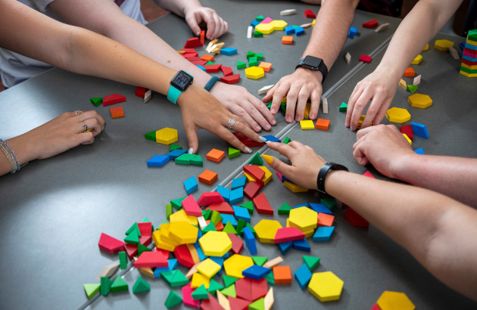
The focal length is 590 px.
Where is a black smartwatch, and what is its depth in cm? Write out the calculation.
Position in the image: (324, 174)
Endpoints: (317, 190), (335, 163)
Size in the image = sqrt((335 - 317)^2 + (190 - 163)^2) = 32 px
True size: about 4.9 cm
Depth = focal length * true size / size in the image = 590 * 4.9 / 32 = 90.3 cm
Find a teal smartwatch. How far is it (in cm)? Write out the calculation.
Position in the image: (179, 85)
Endpoints: (169, 100), (187, 72)
Size in the image = sqrt((187 - 169)^2 + (100 - 72)^2) = 33 px
True size: about 6.0 cm
Depth = focal length * true size / size in the image = 590 * 6.0 / 33 = 107.3 cm
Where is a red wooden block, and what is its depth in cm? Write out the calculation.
Position in the image: (151, 260)
Endpoints: (134, 261), (166, 259)
Size in the image = sqrt((166 - 134)^2 + (261 - 259)^2) = 32 px
True size: about 4.6 cm
Depth = focal length * true size / size in the image = 590 * 4.6 / 32 = 84.8 cm
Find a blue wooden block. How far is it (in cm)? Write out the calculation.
Position in the image: (250, 240)
Endpoints: (245, 227), (254, 254)
Size in the image = sqrt((254 - 245)^2 + (254 - 227)^2) = 28 px
True size: about 4.1 cm
Depth = focal length * true size / size in the image = 590 * 4.1 / 28 = 86.4 cm
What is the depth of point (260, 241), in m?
0.857
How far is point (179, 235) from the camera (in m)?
0.844
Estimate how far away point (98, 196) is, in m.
0.938
